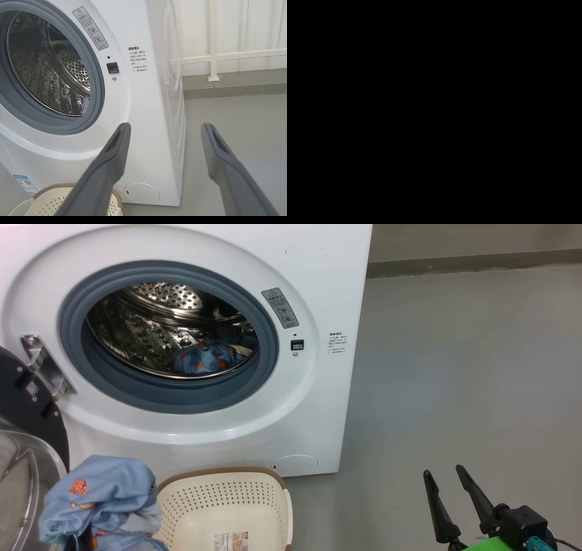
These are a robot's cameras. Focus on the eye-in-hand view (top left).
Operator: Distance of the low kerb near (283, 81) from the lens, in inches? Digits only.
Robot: 38.5
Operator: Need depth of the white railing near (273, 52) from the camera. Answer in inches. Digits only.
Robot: 38.6
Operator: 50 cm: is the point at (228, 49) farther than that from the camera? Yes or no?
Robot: Yes.
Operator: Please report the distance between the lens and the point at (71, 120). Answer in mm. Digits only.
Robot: 532
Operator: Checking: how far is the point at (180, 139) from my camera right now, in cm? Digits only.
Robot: 62.9
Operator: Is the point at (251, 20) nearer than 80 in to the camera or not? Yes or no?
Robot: Yes.
